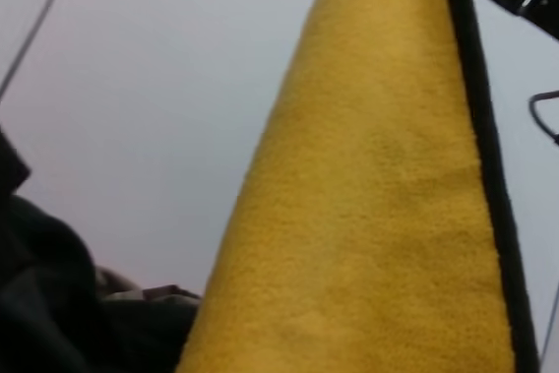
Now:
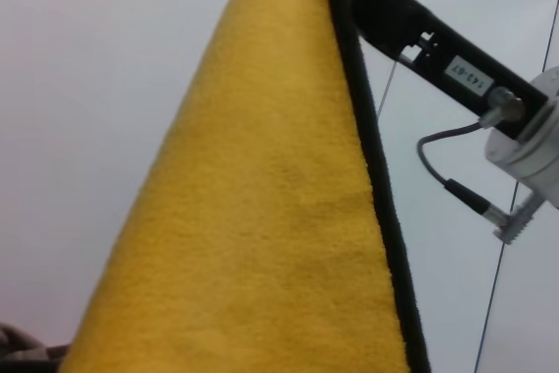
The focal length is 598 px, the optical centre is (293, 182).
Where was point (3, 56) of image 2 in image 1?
[91, 14]
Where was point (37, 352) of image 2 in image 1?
[134, 293]
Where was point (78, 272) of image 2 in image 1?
[165, 221]
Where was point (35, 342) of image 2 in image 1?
[132, 285]
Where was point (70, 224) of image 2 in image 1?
[157, 176]
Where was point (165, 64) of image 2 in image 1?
[241, 19]
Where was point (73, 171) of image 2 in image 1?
[158, 125]
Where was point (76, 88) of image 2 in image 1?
[158, 44]
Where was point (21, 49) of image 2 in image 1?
[107, 7]
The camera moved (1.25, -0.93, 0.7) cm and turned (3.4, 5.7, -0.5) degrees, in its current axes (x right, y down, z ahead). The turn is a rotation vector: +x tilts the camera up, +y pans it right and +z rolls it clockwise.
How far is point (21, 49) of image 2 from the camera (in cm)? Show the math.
In image 1: (107, 7)
Lens distortion: small
With the camera's turn undone = (107, 7) rotated by (-3.4, -5.7, 0.5) degrees = (44, 37)
Parallax in x = 44 - 21 = 23 px
Pixels from centre = 44 - 293 = -249 px
Depth = (focal length × move right - pixels from centre × move ahead) / parallax = (598 × 1.25 - (-249) × 0.7) / 23 = (747.5 - (-174.3)) / 23 = 921.8 / 23 = 40.1 cm
